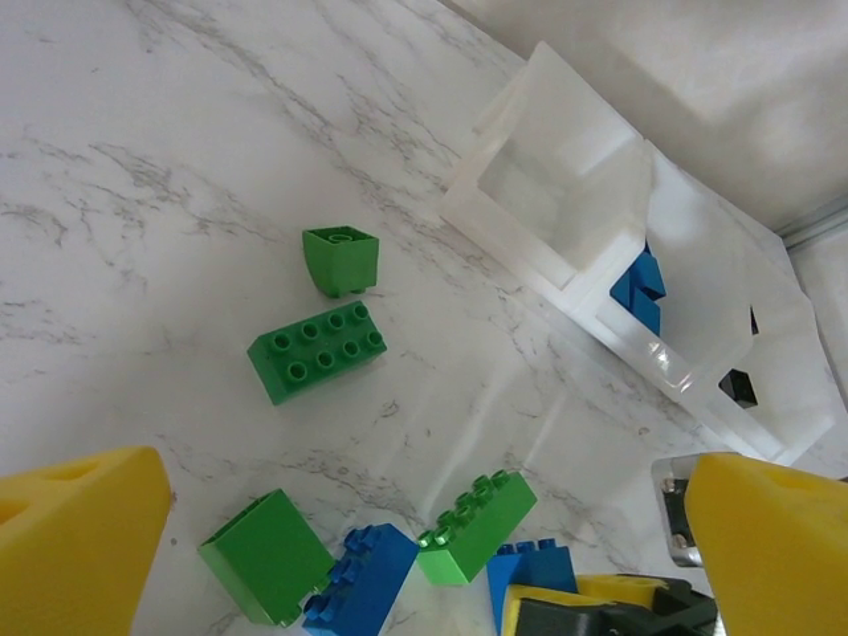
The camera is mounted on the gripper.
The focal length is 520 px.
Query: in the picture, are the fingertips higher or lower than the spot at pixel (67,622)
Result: higher
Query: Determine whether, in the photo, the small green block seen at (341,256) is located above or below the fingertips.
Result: above
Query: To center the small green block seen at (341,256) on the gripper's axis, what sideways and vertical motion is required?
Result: 4.8 cm to the left / 3.7 cm down
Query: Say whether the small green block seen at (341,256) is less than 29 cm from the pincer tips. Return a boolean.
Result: true
